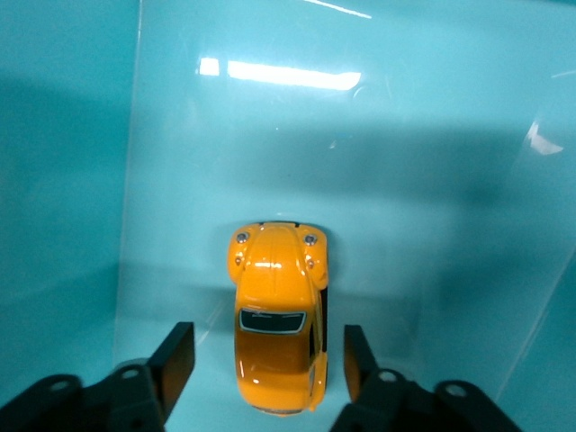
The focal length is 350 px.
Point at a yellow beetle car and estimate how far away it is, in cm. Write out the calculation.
Location: (276, 258)
Endpoints: (278, 222), (278, 415)
Size in the image = 415 - 222 = 193 px
Real size ≈ 9.0 cm
Depth = focal length × real size / size in the image = 350 × 9.0 / 193 = 16.3 cm
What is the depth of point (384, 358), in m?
0.192
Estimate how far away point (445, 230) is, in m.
0.169
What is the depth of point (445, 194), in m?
0.164
